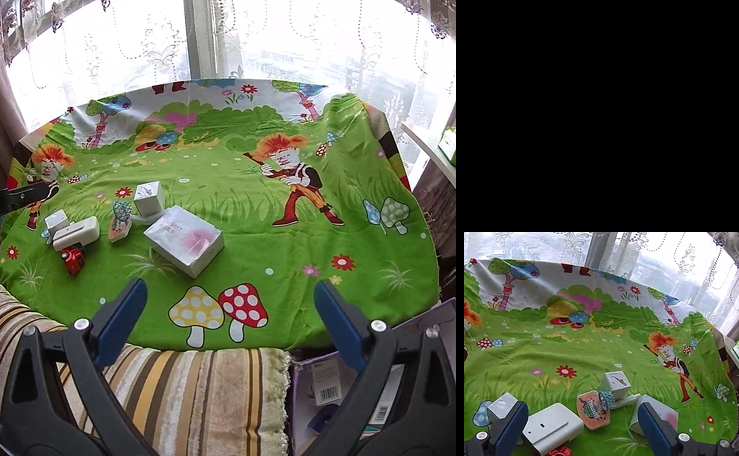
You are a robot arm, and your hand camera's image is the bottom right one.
Operator: Can you tell how far the small grey box seen at (502, 408) is from the camera in inches?
Robot: Approximately 6.8 inches.
Operator: Work out how far the white cube box seen at (616, 384) is from the small grey box seen at (502, 408). Give it in inches.
Robot: Approximately 7.5 inches.
Operator: What is the distance between the camera and the orange basketball backboard toy seen at (593, 409) in inches?
Robot: Approximately 9.8 inches.
Operator: how far away is the orange basketball backboard toy seen at (593, 409) from pixel (493, 350)
Give it in inches.
Robot: Approximately 9.3 inches.
